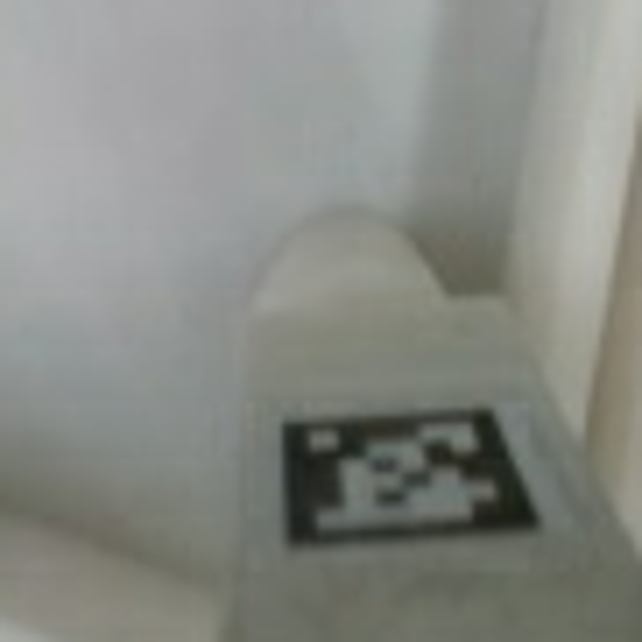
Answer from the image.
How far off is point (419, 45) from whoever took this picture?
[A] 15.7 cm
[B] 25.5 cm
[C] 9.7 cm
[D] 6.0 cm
[A] 15.7 cm
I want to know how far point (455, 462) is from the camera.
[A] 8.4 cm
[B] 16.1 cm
[A] 8.4 cm
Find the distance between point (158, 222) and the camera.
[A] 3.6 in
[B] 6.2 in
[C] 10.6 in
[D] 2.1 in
[B] 6.2 in
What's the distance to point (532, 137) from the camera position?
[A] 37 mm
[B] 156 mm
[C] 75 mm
[B] 156 mm
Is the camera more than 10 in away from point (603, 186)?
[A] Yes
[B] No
[B] No
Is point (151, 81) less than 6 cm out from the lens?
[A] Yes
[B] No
[B] No
